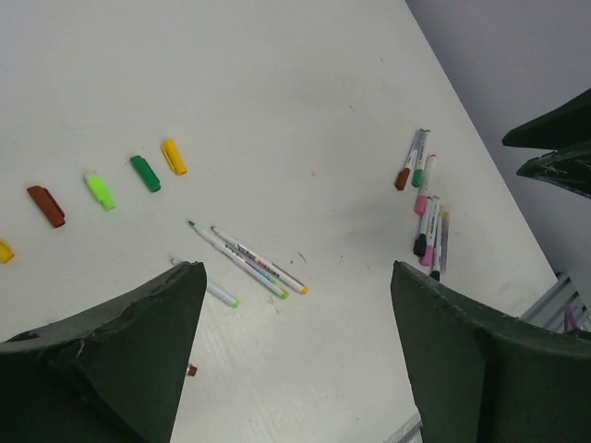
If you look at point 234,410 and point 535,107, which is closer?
point 234,410

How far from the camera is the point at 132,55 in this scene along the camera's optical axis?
0.422m

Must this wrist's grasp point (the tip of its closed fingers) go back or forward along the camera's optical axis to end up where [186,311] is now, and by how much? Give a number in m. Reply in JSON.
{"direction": "back", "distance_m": 0.022}

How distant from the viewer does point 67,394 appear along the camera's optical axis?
0.209ft

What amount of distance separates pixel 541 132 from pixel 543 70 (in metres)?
0.450

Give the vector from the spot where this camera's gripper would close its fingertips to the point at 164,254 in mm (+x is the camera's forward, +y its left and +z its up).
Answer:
(217, 133, -12)

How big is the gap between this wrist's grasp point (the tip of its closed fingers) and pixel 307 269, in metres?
0.289

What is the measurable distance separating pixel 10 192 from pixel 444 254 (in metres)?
0.530

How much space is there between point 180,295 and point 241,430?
0.285 meters

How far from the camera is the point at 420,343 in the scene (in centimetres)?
11.2

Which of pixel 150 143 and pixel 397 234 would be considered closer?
pixel 150 143

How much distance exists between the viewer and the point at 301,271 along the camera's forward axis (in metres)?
0.431

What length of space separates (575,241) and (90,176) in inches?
31.09

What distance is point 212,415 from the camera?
339 mm

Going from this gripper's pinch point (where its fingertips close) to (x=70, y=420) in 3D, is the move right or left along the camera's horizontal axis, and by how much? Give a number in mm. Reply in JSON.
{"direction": "left", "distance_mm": 43}

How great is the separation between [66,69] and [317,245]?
13.38 inches

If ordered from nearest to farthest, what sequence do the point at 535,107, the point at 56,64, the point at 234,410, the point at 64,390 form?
the point at 64,390, the point at 234,410, the point at 56,64, the point at 535,107

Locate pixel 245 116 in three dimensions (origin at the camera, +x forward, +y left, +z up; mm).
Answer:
(466, 65, 140)

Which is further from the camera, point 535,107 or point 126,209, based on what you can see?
point 535,107

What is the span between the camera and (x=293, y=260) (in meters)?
0.431

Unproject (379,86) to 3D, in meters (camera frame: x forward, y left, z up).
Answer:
(0.613, -0.143, 0.236)

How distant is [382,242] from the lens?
0.503m

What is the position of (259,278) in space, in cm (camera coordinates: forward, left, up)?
(39.8, 4.0, -5.8)

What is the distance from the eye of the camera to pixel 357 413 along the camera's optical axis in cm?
40.6

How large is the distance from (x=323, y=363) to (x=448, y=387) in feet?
1.098

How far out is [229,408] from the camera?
348 mm

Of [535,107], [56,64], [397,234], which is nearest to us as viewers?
[56,64]
